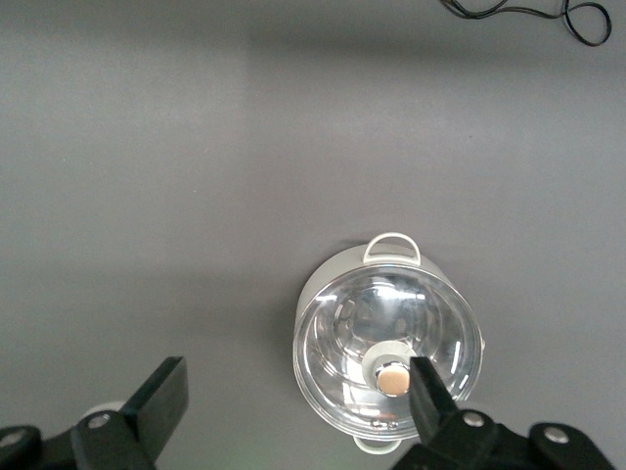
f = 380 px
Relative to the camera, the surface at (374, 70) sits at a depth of 54.6cm.
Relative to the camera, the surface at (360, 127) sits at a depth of 55.9cm.
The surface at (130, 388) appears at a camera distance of 63.4cm.
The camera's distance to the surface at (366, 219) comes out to 58.1cm.
